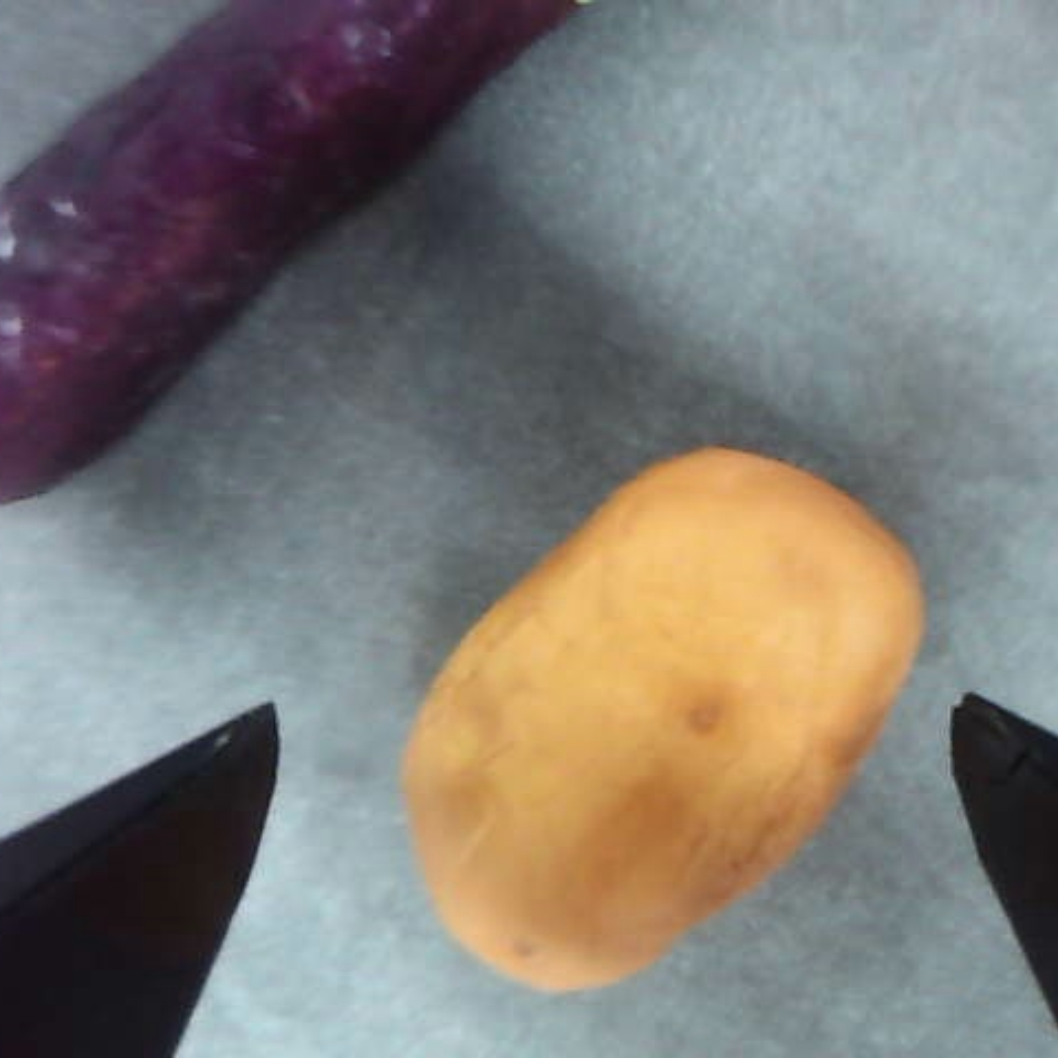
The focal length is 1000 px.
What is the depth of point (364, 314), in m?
0.195
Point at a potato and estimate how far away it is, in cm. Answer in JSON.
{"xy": [668, 710], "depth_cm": 13.2}
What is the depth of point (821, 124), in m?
0.172
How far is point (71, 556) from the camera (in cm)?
21.6
